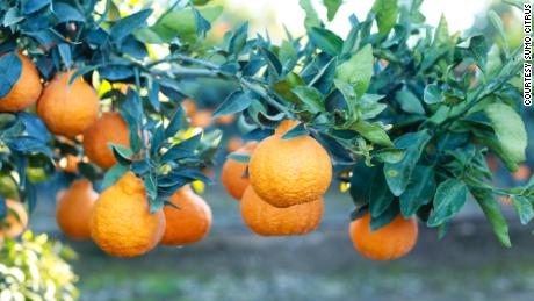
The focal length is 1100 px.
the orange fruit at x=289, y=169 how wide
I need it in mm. around 88 mm
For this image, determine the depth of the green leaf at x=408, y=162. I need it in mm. around 1222 mm
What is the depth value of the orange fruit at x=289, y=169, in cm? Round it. around 113 cm
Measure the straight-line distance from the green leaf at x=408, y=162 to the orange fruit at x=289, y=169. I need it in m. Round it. around 0.16 m
